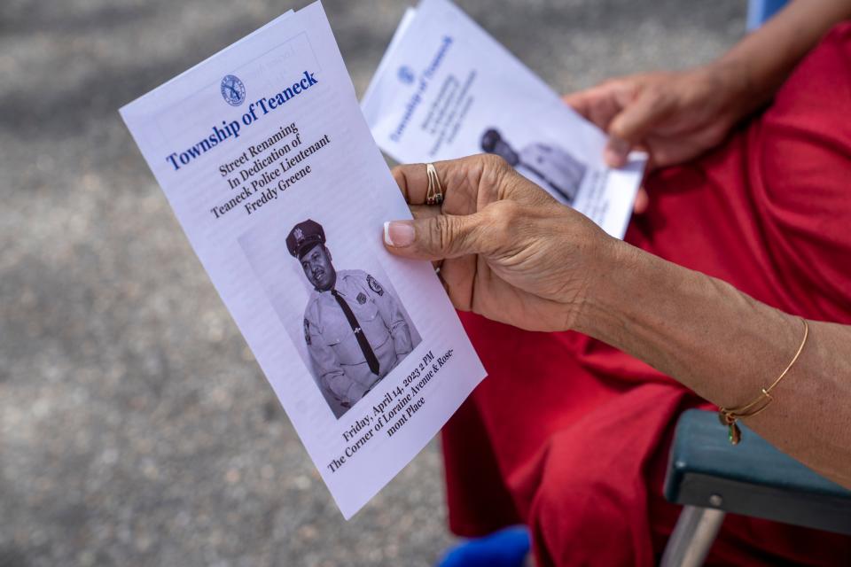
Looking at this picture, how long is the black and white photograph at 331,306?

8.7 centimeters.

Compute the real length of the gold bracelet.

6.6 centimeters.

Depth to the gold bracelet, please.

58.8 centimeters.

